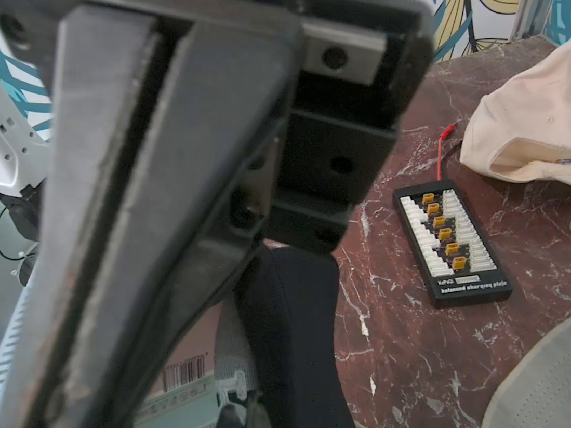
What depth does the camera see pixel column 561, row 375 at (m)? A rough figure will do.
0.29 m

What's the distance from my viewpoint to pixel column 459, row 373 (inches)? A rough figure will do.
13 in

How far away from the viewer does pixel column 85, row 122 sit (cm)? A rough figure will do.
6 cm

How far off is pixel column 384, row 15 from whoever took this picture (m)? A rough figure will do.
0.08 m

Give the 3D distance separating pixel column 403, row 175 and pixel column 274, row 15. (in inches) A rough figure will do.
17 in

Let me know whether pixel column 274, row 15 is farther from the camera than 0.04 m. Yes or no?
Yes

